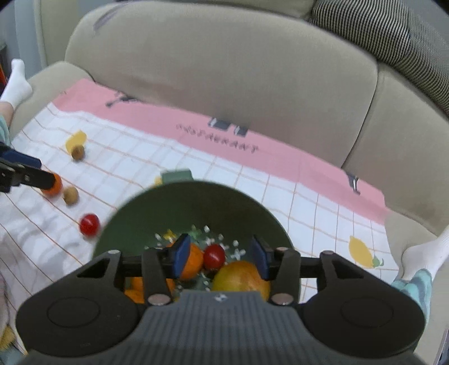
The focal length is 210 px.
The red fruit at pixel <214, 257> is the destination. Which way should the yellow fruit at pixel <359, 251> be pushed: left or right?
Left
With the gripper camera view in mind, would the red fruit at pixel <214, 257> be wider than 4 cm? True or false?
False
